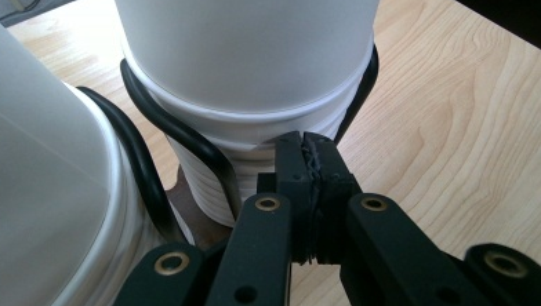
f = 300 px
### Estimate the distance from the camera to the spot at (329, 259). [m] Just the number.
0.084

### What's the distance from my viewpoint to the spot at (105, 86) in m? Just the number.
0.267

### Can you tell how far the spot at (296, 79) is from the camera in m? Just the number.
0.090

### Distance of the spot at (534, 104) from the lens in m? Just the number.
0.288

